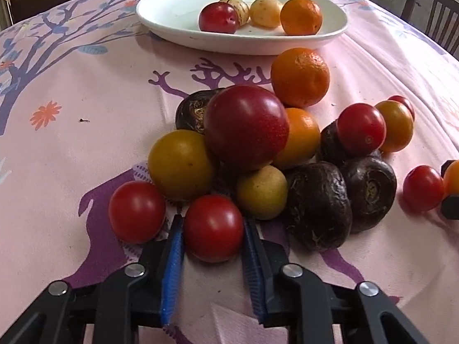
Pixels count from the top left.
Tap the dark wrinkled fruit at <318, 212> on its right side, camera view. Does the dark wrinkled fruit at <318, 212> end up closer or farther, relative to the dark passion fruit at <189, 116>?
closer

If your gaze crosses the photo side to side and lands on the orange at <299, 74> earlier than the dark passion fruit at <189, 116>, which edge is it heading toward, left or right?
left

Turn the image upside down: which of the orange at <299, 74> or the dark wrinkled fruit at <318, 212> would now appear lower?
the orange

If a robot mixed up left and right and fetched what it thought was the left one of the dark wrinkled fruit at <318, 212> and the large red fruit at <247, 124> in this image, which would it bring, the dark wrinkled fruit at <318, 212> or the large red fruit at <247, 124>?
the dark wrinkled fruit

